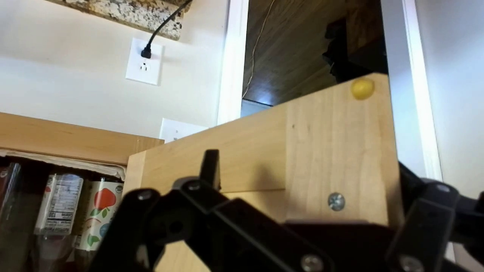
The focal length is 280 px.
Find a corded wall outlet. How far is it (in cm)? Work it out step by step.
Pixel: (143, 67)
Edges: (129, 58), (160, 64)
Apparent size = √((160 - 129)² + (64 - 58)²) = 32 px
Real size ≈ 8.1 cm
Distance from the camera = focal length · real size / apparent size = 280 · 8.1 / 32 = 70.9 cm
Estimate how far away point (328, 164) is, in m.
0.135
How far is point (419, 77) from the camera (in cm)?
133.0
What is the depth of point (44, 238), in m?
0.377
